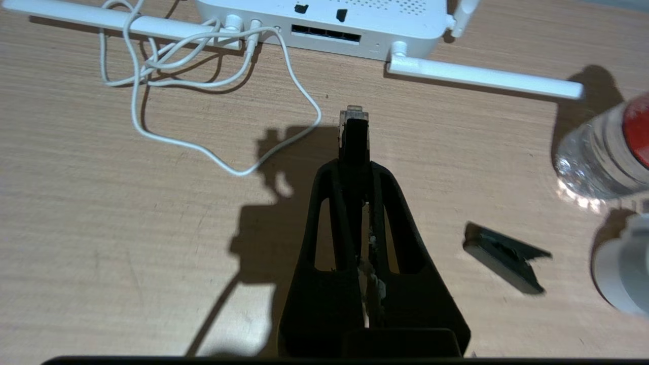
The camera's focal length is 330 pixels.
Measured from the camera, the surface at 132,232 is 22.3 centimetres away.
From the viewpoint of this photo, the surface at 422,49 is 25.8 centimetres away.
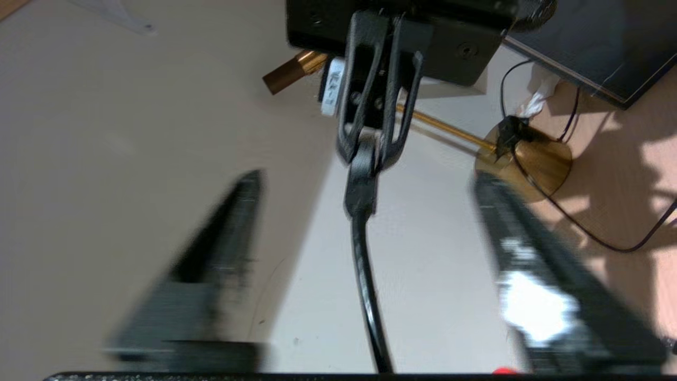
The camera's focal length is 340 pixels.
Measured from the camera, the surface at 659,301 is 37.3 centimetres away.
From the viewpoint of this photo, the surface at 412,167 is 60.7 centimetres away.
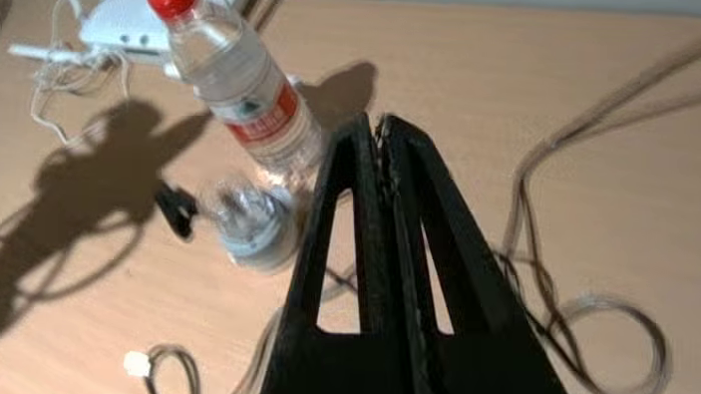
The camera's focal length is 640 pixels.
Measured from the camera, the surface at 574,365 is 42.4 centimetres away.
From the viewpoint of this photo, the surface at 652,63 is 50.8 centimetres away.
